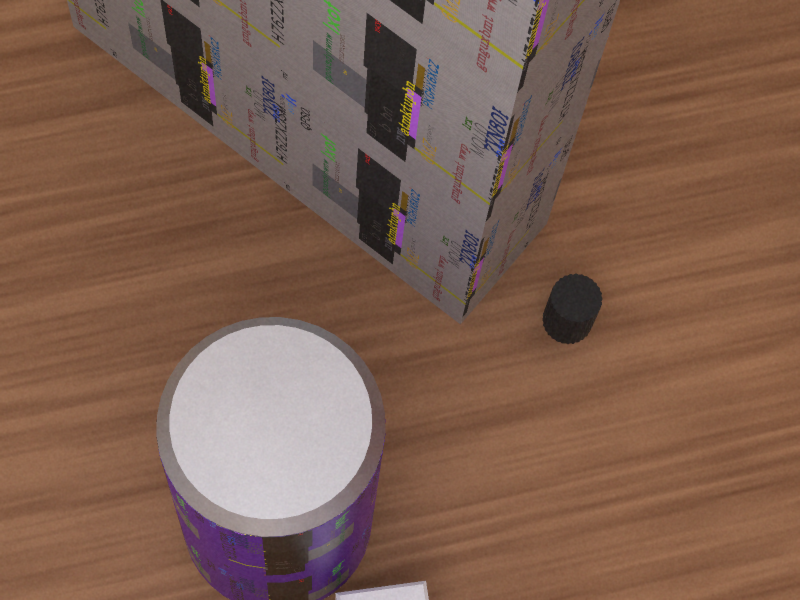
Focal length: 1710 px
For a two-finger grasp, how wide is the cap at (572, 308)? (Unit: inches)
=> about 0.7 inches
